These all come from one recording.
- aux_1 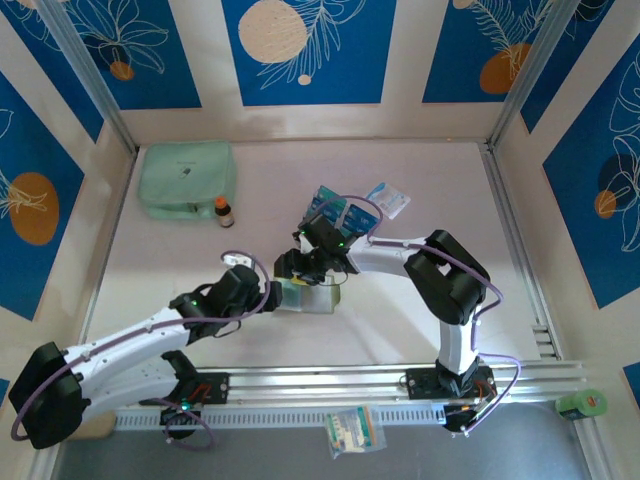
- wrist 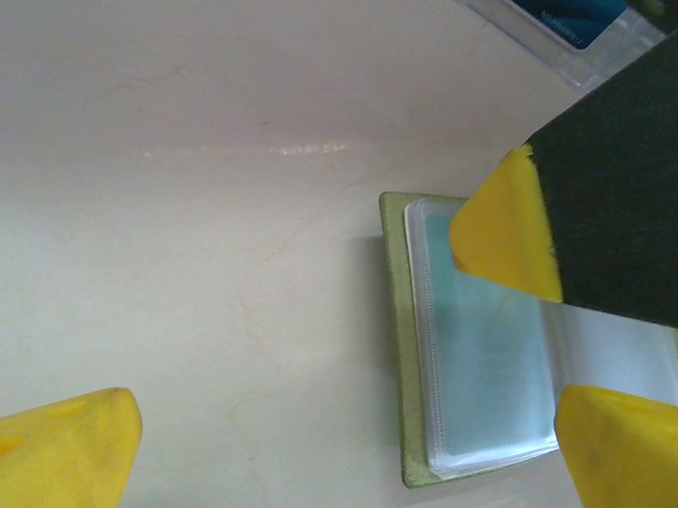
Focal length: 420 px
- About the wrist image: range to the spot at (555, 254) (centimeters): 8.6
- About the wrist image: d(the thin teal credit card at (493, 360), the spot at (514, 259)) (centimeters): 7.8
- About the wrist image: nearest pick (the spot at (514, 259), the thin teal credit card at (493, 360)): spot at (514, 259)
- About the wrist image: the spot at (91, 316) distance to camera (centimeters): 14.8
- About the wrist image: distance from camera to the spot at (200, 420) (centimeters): 14.8
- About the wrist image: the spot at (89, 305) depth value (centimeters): 14.9
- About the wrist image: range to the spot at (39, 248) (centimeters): 14.9
